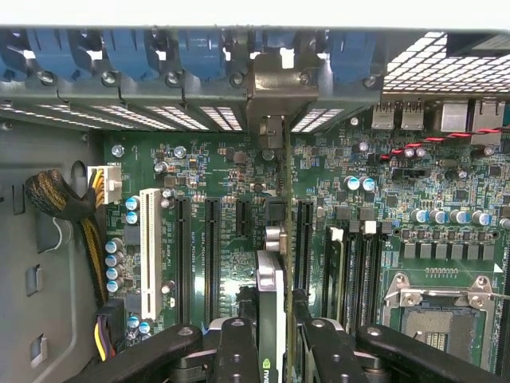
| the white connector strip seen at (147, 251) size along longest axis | 8.6 centimeters |
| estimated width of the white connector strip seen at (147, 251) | 1.3 centimeters |
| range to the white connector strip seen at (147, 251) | 20.5 centimeters |
